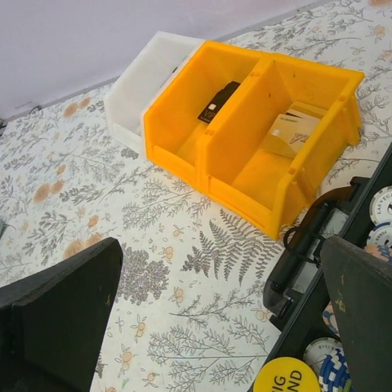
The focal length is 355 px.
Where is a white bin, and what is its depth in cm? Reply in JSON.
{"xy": [142, 90], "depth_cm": 57.7}
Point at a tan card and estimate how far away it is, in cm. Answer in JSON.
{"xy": [292, 130], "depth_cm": 42.5}
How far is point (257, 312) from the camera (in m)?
0.362
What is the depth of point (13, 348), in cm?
7.4
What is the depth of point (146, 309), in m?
0.426
